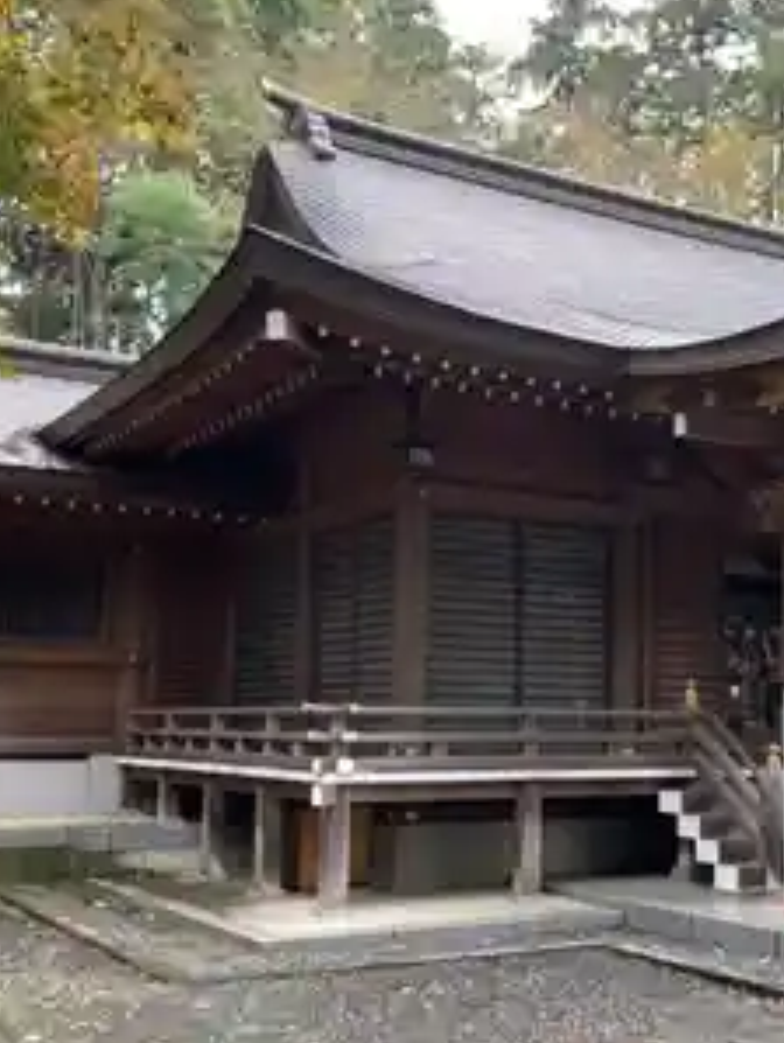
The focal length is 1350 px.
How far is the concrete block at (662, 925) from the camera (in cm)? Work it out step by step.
Edge pixels: (624, 915), (691, 928)
Real span: about 35.6 cm
Apparent span = sqrt((691 - 624)^2 + (928 - 915)^2) = 68 px
Distance from the camera = focal length * real span / apparent span = 1350 * 35.6 / 68 = 706.8 cm
